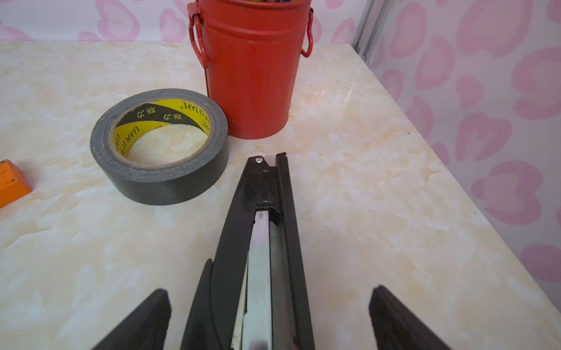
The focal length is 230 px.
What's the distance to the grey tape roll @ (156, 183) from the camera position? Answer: about 15.6 centimeters
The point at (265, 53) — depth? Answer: about 17.4 centimeters
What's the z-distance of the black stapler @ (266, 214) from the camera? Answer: about 16.2 centimeters
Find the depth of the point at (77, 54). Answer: about 28.0 centimeters
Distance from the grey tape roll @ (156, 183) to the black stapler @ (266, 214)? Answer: about 8.2 centimeters
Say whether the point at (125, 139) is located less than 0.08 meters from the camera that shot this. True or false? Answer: false
